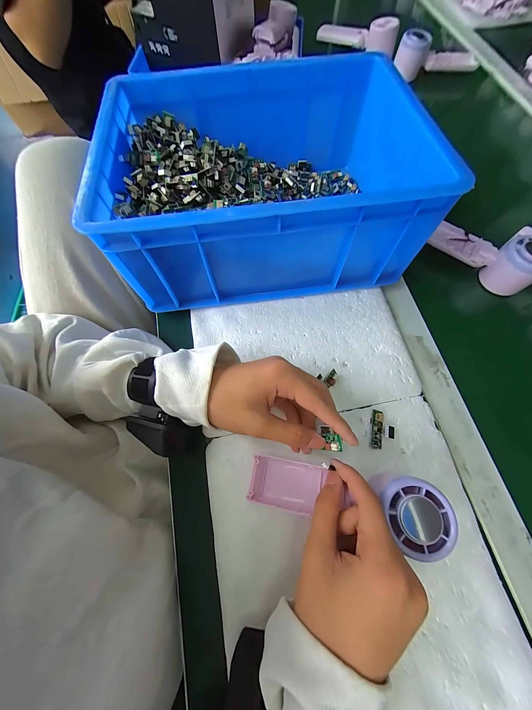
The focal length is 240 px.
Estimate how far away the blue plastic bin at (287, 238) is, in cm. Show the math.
Endpoints: (82, 175), (474, 185)
True size ≈ 48.1 cm
Apparent size = √((474 - 82)² + (185 - 175)²) = 392 px
Distance = focal length × true size / apparent size = 240 × 48.1 / 392 = 29.4 cm
